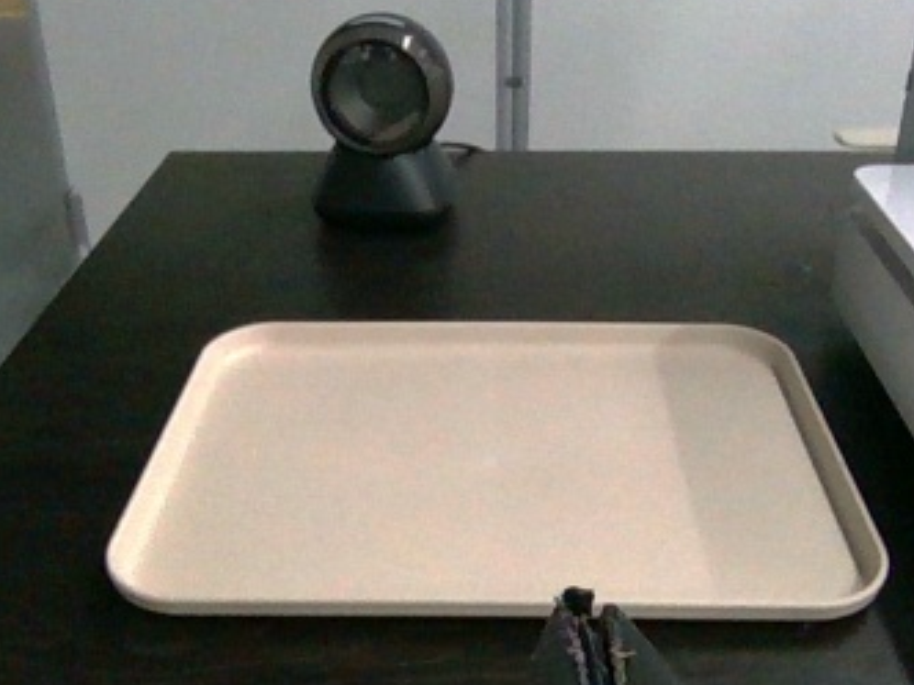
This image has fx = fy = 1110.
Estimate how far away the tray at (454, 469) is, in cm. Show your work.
Physical span ≈ 30.4 cm
Opposite edges: (148, 466), (847, 473)
Span in pixels = √((847 - 148)² + (473 - 466)²) = 699 px
Depth = focal length × physical span / span in pixels = 1110 × 30.4 / 699 = 48.3 cm
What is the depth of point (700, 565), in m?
0.437
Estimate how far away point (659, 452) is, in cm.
50.6
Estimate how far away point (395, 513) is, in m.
0.475
